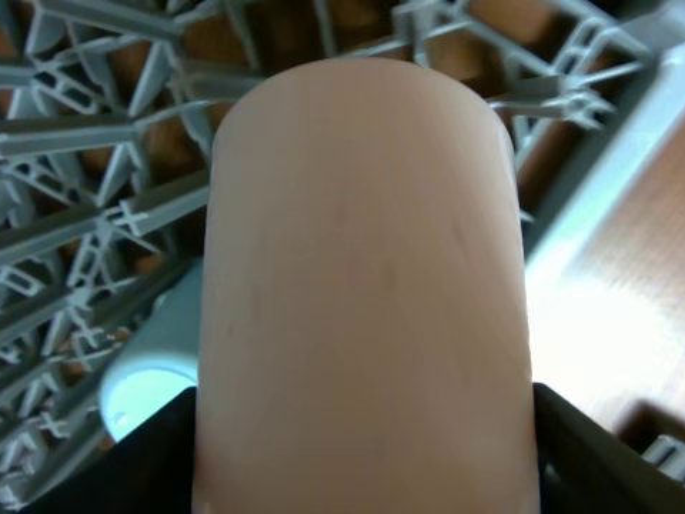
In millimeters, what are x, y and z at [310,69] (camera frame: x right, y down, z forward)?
(-6, -33, 83)

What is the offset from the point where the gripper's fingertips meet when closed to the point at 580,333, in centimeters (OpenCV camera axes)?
(12.9, 0.9, 15.9)

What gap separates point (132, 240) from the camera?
26.2cm

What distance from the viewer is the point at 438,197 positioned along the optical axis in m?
0.08

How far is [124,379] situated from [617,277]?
239 millimetres

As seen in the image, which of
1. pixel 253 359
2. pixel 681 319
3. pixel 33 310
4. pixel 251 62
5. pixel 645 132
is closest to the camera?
pixel 253 359

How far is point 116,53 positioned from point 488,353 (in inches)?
9.28

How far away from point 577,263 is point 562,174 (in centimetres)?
5.5

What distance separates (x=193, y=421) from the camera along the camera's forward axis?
0.299 ft

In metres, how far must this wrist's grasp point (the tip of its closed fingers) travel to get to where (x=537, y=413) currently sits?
0.03

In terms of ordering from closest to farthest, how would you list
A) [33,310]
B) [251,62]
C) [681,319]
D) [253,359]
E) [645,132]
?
[253,359] → [645,132] → [251,62] → [681,319] → [33,310]

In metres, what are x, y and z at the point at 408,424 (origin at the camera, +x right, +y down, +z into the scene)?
(0.010, 0.024, 0.065)

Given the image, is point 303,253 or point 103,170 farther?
point 103,170

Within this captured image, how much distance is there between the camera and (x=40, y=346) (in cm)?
29.1

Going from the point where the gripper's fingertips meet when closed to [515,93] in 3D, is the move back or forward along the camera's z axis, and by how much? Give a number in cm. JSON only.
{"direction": "forward", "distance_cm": 10.5}

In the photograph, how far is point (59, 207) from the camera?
263 millimetres

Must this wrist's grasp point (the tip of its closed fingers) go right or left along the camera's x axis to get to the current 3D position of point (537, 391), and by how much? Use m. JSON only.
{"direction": "right", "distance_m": 0.034}

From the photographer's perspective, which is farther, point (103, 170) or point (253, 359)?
point (103, 170)

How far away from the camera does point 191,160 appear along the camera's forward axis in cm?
24.4

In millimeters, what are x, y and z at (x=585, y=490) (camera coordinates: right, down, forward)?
(42, 41, 77)

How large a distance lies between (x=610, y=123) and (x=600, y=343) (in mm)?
126

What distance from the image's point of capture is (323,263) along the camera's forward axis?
72 mm

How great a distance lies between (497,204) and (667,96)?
0.521 ft

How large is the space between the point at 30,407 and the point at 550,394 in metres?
0.33

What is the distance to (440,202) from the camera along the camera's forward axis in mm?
76

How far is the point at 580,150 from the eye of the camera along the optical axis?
208 mm

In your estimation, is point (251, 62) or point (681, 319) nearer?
point (251, 62)
